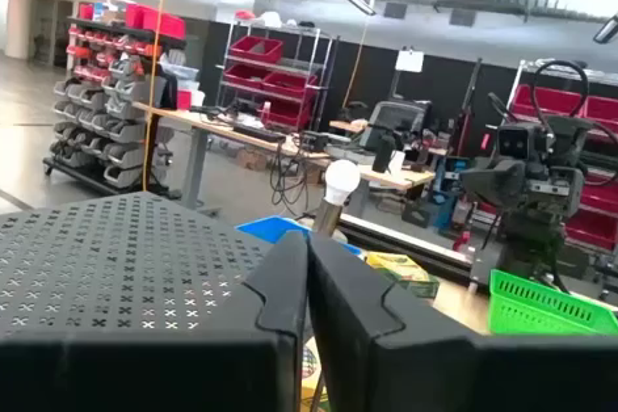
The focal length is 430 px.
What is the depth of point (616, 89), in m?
3.645
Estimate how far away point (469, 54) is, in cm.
446.1
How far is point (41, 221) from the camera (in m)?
0.290
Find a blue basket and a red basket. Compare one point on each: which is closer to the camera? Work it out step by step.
Blue basket: pixel (269, 227), depth: about 65.4 cm
Red basket: pixel (255, 49), depth: about 497.2 cm
Depths: 65.4 < 497.2
Answer: blue basket
